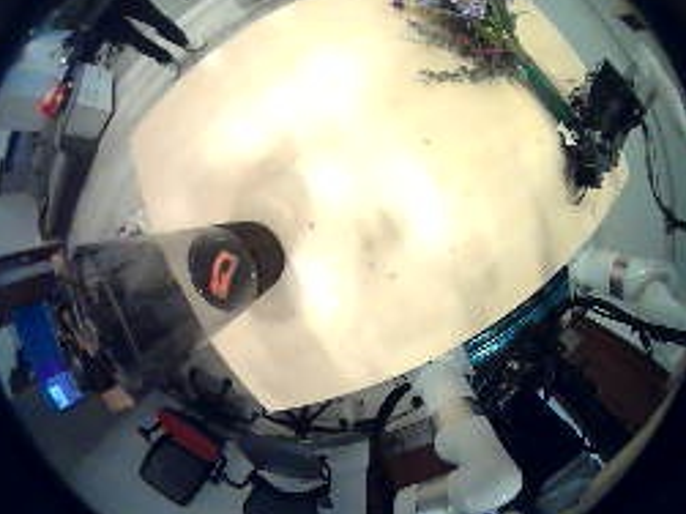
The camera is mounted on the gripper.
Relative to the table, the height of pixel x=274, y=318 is 0.000 m.
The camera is 0.305 m above the table.
